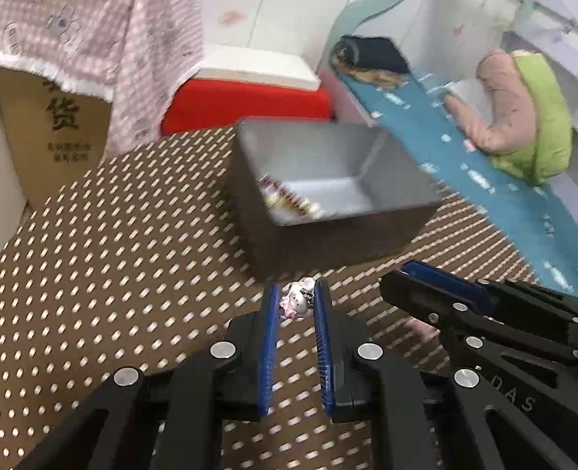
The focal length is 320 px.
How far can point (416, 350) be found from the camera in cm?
21.4

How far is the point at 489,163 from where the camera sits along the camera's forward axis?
1.209 m

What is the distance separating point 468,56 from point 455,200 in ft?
5.980

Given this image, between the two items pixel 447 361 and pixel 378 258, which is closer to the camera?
pixel 447 361

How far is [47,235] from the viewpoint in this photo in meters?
0.184

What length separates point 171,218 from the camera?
22.9cm

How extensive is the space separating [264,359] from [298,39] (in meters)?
1.597

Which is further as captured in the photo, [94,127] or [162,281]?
[94,127]

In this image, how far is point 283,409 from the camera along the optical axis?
16.8 cm

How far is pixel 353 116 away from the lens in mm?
1217

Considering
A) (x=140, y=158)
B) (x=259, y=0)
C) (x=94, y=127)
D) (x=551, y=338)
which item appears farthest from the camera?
(x=259, y=0)

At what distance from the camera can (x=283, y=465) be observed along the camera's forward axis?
145 mm

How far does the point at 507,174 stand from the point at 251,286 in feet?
4.882

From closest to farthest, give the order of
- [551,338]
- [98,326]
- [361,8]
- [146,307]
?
[551,338] < [98,326] < [146,307] < [361,8]

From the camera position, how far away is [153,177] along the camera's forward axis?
24.8 centimetres

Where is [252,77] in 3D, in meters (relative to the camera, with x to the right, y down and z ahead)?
(-0.150, -0.620, 1.146)

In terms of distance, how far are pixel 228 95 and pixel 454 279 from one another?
1171 millimetres

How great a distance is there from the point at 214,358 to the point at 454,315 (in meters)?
0.099

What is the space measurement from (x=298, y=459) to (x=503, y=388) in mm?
122

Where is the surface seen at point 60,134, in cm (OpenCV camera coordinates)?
(-64.1, -26.5, 68.2)

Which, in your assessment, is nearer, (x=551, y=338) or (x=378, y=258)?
(x=551, y=338)

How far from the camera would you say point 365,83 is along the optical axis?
1.286 meters

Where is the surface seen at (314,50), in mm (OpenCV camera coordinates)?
(122, -924, 1400)
